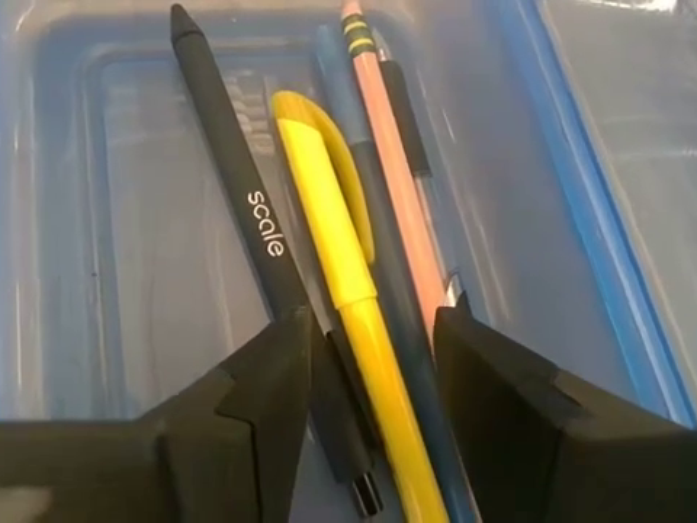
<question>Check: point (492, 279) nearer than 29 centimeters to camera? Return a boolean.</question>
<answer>true</answer>
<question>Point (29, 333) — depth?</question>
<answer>11.2 centimeters</answer>
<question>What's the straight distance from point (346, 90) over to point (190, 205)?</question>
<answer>5.9 centimeters</answer>
